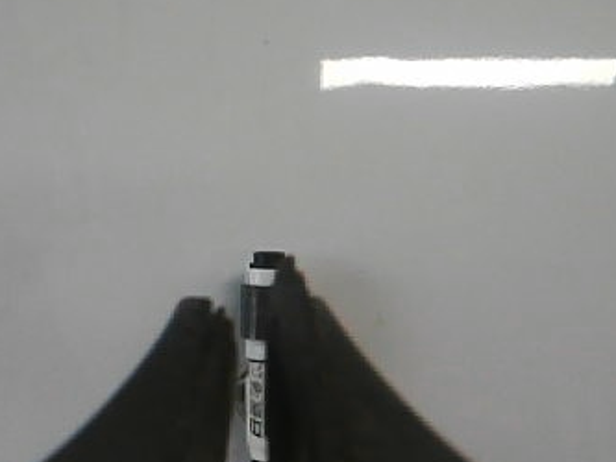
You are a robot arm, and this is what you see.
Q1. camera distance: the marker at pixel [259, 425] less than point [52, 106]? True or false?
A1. True

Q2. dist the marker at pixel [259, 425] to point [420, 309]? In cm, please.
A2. 26.0

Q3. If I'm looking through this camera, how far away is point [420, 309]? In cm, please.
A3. 38.7

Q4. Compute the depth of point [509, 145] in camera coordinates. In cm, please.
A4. 38.2

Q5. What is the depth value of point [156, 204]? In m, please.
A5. 0.377

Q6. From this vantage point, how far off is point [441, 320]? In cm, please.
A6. 38.8

